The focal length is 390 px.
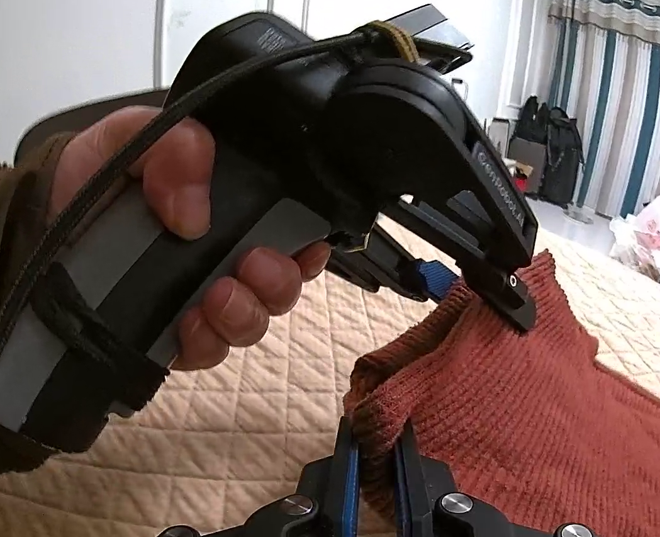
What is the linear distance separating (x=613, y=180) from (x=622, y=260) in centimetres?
275.3

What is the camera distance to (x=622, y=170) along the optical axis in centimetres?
290.1

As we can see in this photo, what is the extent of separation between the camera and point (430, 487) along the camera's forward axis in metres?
0.077

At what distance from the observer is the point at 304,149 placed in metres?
0.091

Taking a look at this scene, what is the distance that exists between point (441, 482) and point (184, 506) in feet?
0.419

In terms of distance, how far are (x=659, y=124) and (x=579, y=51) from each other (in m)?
1.047

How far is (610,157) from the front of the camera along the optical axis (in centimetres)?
296.3

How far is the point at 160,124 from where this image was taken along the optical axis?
71 millimetres

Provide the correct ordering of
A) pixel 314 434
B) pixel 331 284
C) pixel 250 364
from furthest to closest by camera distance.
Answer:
pixel 331 284, pixel 250 364, pixel 314 434

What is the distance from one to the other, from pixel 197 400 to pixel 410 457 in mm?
152

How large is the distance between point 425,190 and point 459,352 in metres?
0.072

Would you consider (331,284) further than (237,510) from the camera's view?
Yes

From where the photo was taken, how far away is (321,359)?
23.6 cm

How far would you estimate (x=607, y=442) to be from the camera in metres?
0.138

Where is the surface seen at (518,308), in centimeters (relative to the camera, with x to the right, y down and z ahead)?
(8.1, 1.6, 15.4)

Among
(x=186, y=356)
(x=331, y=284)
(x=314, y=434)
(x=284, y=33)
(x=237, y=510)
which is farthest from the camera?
(x=331, y=284)

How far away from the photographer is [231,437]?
18.1cm

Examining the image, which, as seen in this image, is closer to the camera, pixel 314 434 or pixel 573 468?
pixel 573 468

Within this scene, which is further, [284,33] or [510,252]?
[510,252]

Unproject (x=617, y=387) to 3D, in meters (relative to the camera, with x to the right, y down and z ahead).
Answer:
(0.178, 0.068, 0.184)

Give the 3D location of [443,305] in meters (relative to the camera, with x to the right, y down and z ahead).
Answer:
(0.050, 0.016, 0.164)

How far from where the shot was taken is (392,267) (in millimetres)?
171

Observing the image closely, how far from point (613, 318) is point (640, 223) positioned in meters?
1.246
